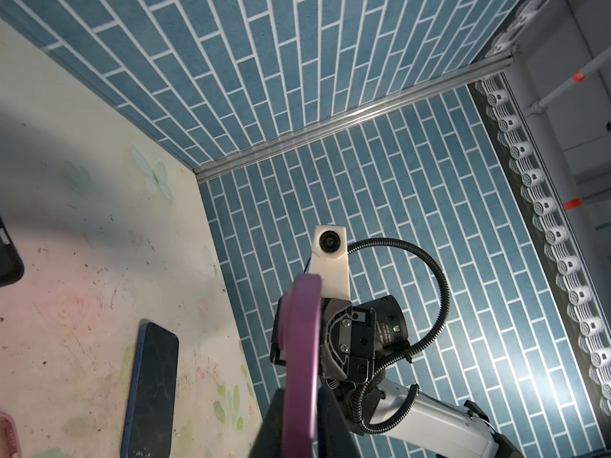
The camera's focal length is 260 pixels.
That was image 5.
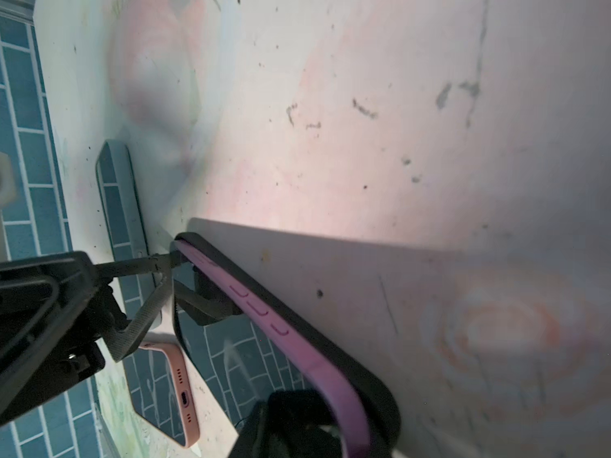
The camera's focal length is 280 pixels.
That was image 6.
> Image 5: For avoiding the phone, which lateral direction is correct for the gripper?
right
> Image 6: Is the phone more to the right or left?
left
